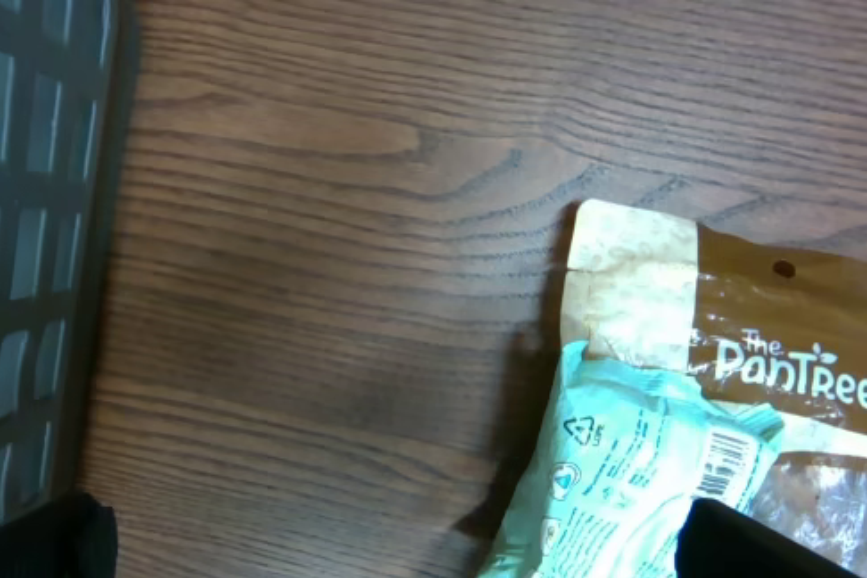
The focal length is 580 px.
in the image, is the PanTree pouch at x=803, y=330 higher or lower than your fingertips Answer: Higher
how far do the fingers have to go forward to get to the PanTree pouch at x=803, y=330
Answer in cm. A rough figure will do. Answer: ~10 centimeters
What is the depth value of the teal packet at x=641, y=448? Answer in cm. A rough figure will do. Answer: ~18 centimeters
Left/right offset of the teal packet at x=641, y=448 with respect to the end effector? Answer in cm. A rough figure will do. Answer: 8 centimeters right
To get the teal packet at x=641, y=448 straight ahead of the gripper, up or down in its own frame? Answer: Down
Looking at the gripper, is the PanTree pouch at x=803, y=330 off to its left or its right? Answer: Right
